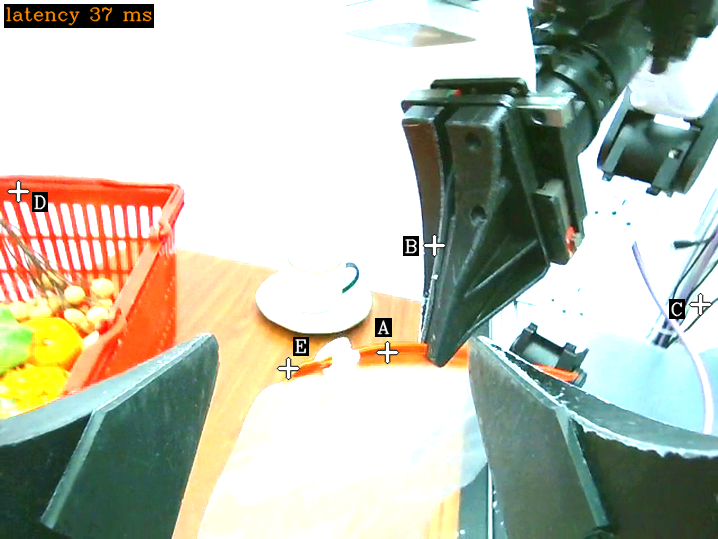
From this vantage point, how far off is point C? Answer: It's 72.5 centimeters away.
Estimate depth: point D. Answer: It's roughly 53.3 centimeters from the lens.
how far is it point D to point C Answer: About 102.0 centimeters.
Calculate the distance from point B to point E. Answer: About 47.8 centimeters, straight-line.
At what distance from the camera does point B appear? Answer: Approximately 21.3 centimeters.
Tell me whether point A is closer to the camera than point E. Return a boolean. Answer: True
